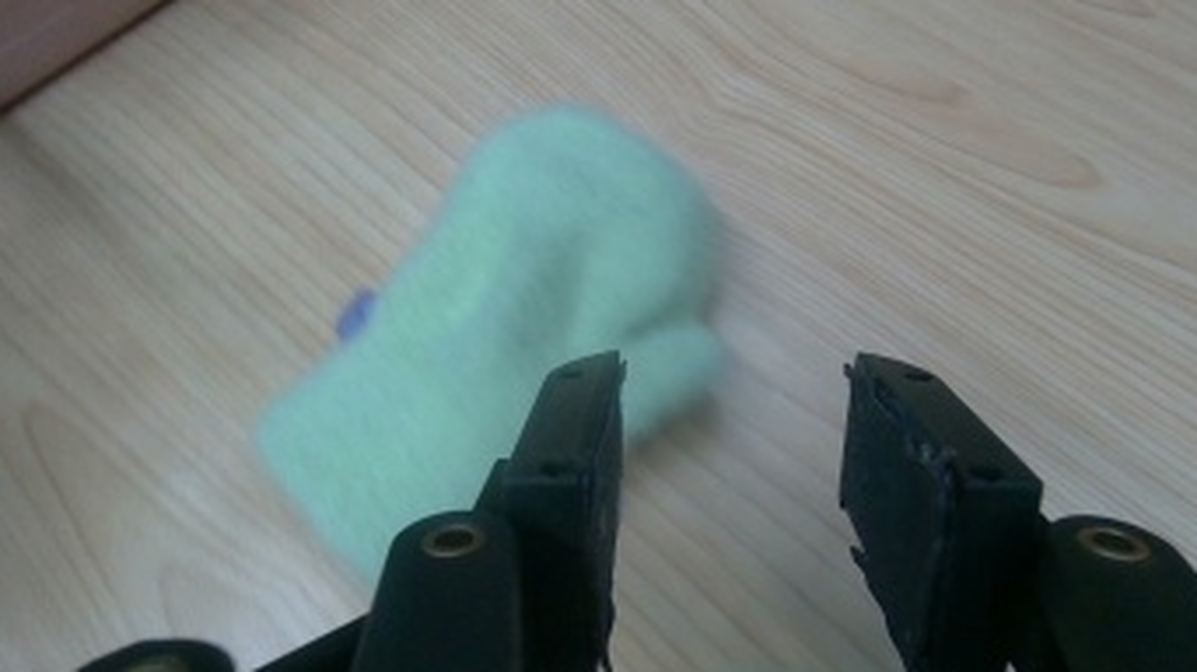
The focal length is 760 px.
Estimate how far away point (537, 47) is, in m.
0.223
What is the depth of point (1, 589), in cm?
16.6
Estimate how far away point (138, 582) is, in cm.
16.5
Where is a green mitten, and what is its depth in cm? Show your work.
Location: (554, 271)
Opposite edges: (355, 561), (675, 163)
Apparent span = √((675 − 355)² + (561 − 163)²) = 511 px
Physical span ≈ 10.8 cm
Depth = focal length × physical span / apparent span = 760 × 10.8 / 511 = 16.1 cm
